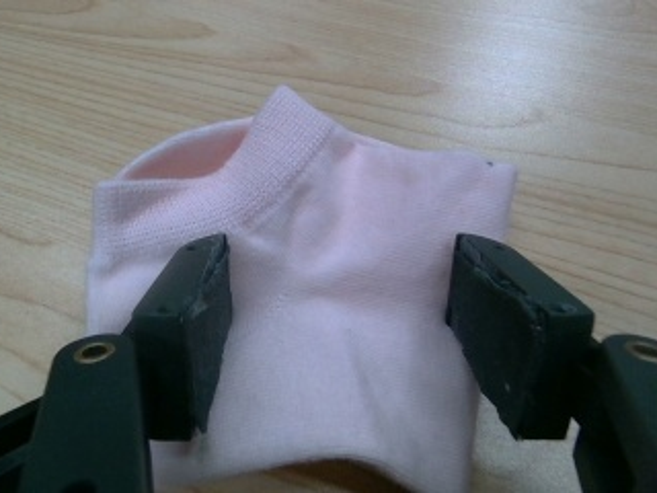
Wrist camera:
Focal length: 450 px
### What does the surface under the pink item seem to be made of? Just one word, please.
Wood

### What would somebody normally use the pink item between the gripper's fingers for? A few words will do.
Wearing on a foot

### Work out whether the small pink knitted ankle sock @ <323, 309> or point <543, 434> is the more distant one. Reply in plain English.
It's the small pink knitted ankle sock @ <323, 309>.

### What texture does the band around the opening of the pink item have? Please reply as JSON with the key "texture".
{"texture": "ribbed"}

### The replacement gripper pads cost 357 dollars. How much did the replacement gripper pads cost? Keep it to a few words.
357 dollars

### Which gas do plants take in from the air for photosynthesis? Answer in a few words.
Carbon dioxide

